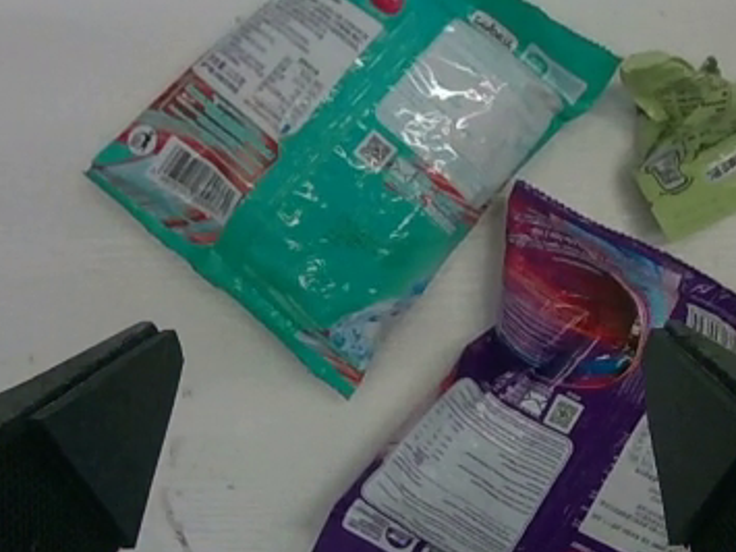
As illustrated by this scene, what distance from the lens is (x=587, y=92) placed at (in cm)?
31.5

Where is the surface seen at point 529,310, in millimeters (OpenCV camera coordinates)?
(60, 13, 294)

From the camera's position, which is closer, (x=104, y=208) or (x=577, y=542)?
(x=577, y=542)

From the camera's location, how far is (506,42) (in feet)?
1.01

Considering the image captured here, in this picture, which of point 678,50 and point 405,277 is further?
point 678,50

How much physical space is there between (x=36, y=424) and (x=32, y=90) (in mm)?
271

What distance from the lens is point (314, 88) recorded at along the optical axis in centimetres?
30.7

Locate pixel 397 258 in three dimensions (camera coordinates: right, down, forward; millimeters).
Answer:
(11, -7, 305)

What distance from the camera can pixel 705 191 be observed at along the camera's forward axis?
1.075ft

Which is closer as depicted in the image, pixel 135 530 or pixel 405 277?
pixel 135 530

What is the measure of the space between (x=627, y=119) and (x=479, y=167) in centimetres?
7.8

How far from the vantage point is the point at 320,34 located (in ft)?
1.01

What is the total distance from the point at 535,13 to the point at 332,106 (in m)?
0.09

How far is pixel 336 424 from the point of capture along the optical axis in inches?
12.83

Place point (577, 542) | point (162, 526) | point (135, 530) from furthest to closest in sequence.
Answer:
point (162, 526) → point (577, 542) → point (135, 530)

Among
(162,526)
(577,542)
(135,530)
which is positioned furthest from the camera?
(162,526)

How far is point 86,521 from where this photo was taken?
4.58 inches

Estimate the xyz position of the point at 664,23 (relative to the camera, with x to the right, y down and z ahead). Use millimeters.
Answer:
(130, -110, 339)

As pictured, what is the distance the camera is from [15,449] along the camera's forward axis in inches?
3.87

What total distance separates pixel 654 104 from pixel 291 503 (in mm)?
215

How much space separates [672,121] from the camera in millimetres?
316

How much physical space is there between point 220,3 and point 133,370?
24.7 centimetres

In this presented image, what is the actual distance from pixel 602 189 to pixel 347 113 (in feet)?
0.37
